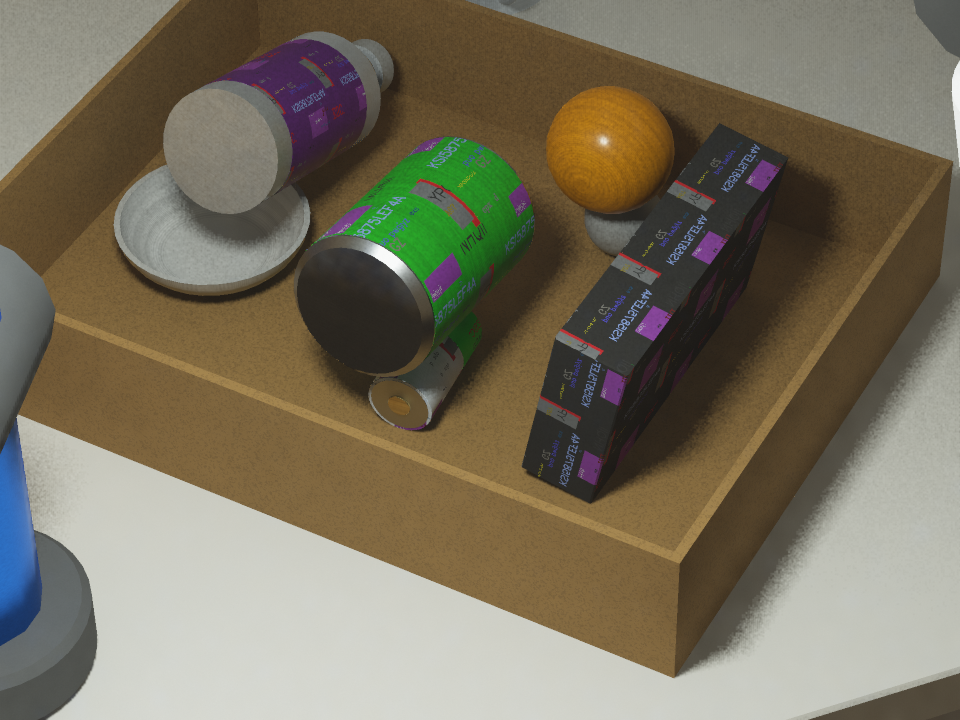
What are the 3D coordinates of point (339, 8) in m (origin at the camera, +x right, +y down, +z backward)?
(-0.074, -0.185, -1.726)

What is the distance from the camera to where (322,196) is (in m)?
1.684

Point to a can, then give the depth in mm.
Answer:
(414, 256), 1485 mm

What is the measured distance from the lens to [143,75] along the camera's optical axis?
1667 mm

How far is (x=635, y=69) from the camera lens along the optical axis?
1.647m

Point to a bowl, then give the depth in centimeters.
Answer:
(206, 238), 165.5 centimeters

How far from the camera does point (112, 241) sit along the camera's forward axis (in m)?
1.660

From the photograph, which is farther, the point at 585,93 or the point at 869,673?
the point at 585,93

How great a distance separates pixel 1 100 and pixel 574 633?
0.484 metres

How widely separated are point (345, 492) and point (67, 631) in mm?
144

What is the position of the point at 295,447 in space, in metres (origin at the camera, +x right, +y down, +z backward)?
(-0.083, 0.040, -1.482)

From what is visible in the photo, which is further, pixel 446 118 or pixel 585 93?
pixel 446 118

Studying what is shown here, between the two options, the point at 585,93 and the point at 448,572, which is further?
the point at 585,93

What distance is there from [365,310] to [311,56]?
0.176 meters

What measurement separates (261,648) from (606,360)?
0.659ft

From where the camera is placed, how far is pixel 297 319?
1617mm

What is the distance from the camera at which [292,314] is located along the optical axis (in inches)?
63.77

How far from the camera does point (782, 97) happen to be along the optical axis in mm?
1742

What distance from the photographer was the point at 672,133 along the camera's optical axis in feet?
5.455
